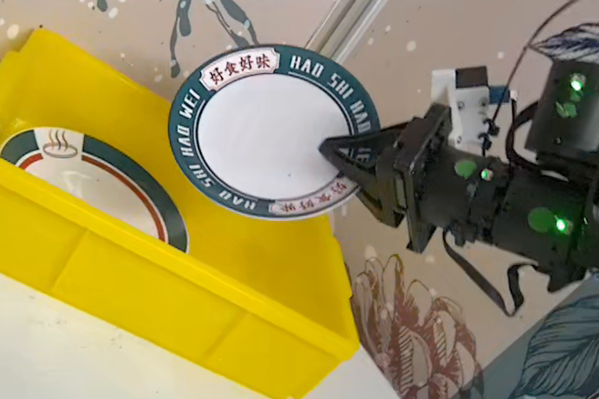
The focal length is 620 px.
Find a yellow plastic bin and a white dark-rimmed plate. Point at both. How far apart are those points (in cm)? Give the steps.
Yellow plastic bin: at (246, 306), depth ≈ 51.7 cm
White dark-rimmed plate: at (264, 100), depth ≈ 54.8 cm
Offset in the image plane ≈ 16.8 cm
Depth offset = 54.8 − 51.7 = 3.1 cm
Total distance = √(offset in the image plane² + depth offset²) = √(16.8² + 3.1²) = 17.1 cm
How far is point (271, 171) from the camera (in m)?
0.542
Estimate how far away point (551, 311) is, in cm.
66.5
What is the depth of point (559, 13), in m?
0.661
